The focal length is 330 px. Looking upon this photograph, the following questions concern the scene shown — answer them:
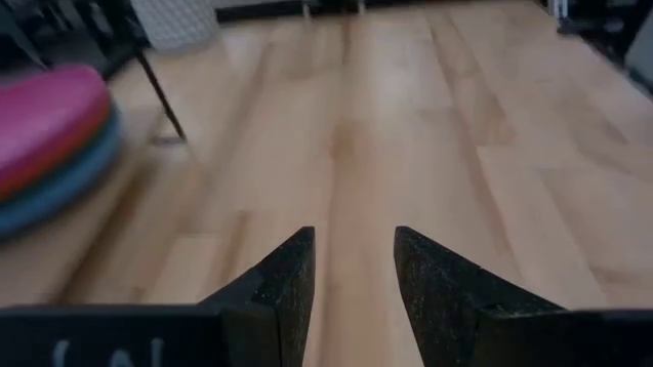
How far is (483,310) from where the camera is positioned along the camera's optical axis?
57 millimetres

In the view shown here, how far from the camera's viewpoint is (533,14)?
1.886 ft

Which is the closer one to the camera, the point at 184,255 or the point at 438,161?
the point at 184,255

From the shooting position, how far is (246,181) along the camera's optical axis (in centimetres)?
34.0

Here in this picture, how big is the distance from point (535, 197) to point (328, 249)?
187 mm

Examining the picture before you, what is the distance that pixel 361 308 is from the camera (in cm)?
23.3

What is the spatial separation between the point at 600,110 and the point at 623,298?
239 mm

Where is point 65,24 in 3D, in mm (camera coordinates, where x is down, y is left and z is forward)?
(-1619, 2656, 3373)

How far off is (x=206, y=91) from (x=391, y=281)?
0.40 metres

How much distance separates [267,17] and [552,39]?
536mm

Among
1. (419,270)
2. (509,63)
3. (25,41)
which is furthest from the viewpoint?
(25,41)

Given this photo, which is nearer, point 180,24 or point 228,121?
point 228,121

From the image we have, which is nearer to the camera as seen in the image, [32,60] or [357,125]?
[357,125]

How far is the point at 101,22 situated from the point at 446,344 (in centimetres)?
377.3

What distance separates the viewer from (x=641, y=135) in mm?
326

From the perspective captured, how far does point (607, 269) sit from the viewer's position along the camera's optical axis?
0.23 metres

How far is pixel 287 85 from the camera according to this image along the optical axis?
0.48 meters

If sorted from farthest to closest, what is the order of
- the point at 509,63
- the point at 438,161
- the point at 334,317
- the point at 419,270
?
the point at 509,63
the point at 438,161
the point at 334,317
the point at 419,270

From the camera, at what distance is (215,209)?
12.41 inches

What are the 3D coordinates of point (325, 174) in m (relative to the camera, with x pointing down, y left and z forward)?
(-0.009, 0.001, 0.336)

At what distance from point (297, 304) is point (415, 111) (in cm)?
36.1

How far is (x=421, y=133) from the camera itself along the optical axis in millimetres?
367

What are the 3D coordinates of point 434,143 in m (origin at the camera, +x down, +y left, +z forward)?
(-0.043, -0.114, 0.353)
